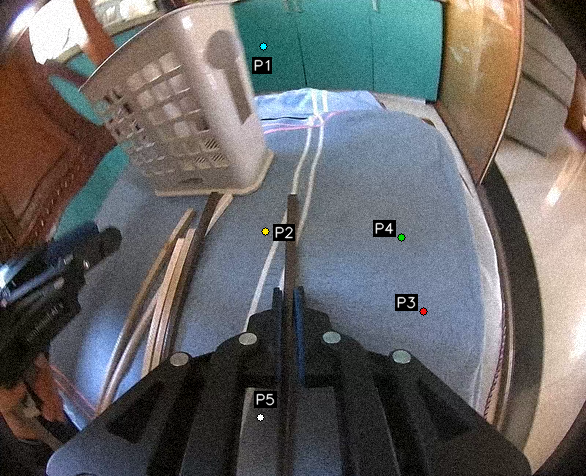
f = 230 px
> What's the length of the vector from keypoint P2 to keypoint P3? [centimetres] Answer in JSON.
{"estimate_cm": 12}
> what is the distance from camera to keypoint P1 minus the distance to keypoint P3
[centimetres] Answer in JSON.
{"estimate_cm": 89}
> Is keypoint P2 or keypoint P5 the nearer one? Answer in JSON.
{"estimate": "keypoint P5"}
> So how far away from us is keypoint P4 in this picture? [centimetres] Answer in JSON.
{"estimate_cm": 13}
